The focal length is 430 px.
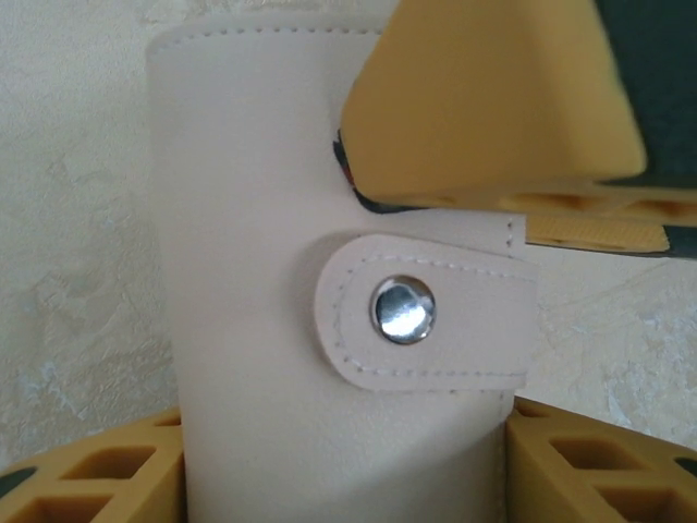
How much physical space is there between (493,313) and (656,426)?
0.615 ft

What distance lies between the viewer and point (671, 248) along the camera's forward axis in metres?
0.09

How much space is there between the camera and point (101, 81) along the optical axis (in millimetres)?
205

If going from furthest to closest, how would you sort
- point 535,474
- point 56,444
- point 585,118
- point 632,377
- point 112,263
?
point 632,377 → point 112,263 → point 56,444 → point 535,474 → point 585,118

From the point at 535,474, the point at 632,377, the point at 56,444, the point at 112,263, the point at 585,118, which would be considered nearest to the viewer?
the point at 585,118

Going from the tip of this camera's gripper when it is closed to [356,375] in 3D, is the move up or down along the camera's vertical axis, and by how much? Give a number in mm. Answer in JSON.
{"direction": "up", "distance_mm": 17}

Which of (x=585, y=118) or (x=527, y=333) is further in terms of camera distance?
(x=527, y=333)

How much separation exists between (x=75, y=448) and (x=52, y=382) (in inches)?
4.60

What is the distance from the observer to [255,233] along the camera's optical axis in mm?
65

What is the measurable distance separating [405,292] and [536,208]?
0.86 inches

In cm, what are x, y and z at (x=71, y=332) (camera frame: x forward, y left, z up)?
(17.0, 11.0, -3.0)

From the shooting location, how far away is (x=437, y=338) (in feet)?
0.21

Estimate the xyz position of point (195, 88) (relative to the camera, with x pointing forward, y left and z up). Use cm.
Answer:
(6.6, 2.3, 2.7)

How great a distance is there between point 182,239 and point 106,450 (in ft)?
0.12

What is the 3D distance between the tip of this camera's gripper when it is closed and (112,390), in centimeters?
11.8

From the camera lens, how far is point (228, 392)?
68mm

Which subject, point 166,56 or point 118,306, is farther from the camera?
point 118,306

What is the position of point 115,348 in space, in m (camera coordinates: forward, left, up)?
(0.171, 0.092, -0.036)

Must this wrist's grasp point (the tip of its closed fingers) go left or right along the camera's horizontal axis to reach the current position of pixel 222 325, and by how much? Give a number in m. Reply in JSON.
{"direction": "left", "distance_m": 0.020}

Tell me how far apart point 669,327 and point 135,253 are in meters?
0.26

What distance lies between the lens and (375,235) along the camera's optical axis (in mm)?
61

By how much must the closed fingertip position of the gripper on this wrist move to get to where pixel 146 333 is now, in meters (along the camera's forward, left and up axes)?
(0.080, 0.082, 0.003)

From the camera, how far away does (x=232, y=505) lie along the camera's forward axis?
0.07m

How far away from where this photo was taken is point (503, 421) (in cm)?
7.3

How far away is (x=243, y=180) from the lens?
0.212ft

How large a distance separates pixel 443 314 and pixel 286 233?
0.03 metres
